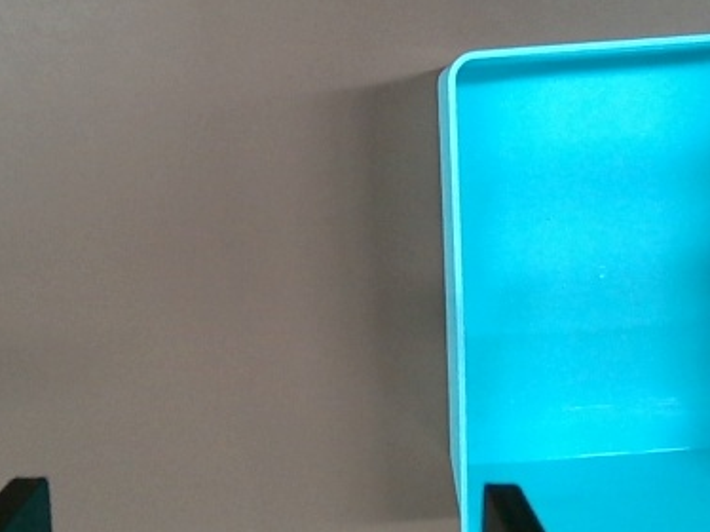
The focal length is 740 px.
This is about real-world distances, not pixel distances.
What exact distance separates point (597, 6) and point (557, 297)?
0.203 metres

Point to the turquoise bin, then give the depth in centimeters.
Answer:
(456,287), 43.8 centimeters

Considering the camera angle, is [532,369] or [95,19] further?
[532,369]

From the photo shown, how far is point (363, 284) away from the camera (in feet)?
1.749

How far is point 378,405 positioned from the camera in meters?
0.560

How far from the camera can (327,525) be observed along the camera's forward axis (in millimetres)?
586

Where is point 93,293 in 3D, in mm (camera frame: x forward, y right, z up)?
(526, -190, -20)

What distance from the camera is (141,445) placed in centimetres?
56.1

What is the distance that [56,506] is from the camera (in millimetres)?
572

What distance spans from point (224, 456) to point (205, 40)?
0.309 m

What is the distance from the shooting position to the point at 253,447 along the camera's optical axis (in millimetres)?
565

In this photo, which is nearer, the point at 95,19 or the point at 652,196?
the point at 95,19

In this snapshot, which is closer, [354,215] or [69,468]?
[354,215]

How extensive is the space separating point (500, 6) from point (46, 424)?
448 mm

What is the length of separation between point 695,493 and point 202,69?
1.476ft

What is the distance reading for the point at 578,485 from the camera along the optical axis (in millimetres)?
541

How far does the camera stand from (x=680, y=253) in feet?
1.755

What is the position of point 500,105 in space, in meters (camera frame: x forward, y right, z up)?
(0.500, 0.098, 0.110)
